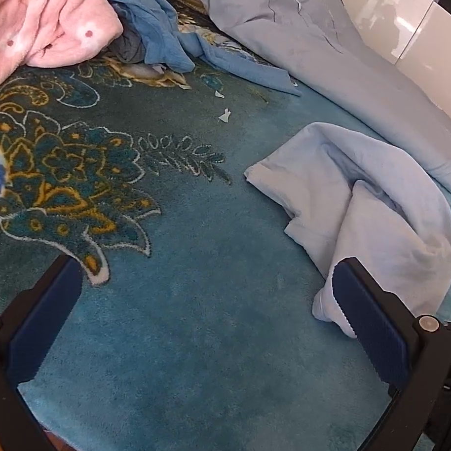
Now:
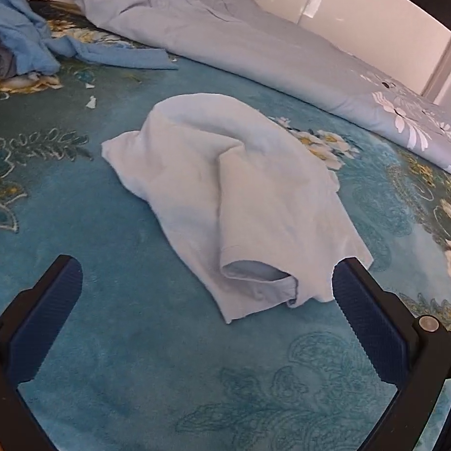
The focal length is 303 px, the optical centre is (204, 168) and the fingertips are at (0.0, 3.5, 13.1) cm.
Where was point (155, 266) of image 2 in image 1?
[290, 317]
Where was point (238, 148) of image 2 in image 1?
[374, 195]
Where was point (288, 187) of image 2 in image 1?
[416, 246]
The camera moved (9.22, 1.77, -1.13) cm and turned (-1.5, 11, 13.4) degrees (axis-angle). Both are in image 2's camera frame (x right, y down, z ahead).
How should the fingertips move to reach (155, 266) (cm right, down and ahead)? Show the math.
In image 1: (290, 317)
Lens distortion: too large to triangulate
Estimated depth ≈ 23.9 cm
Right of the camera ≈ -4.1 cm
Down from the camera ≈ 8.1 cm
Offset = (right, down, depth) - fingertips = (-4.1, 8.1, 23.9) - (0.0, 3.5, 13.1) = (-4.1, 4.6, 10.8) cm
Between the fingers? no
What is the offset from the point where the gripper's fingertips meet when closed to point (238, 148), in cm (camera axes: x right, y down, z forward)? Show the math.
In image 1: (374, 195)
Lens distortion: too large to triangulate
Estimated depth ≈ 31.4 cm
Right of the camera = (x - centre x) * depth / focal length = (238 - 204) * 31.4 / 303 = 3.5 cm
Down from the camera = (y - centre y) * depth / focal length = (148 - 168) * 31.4 / 303 = -2.1 cm
Offset = (right, down, depth) - fingertips = (3.5, -2.1, 31.4) - (0.0, 3.5, 13.1) = (3.5, -5.6, 18.3) cm
Between the fingers? no
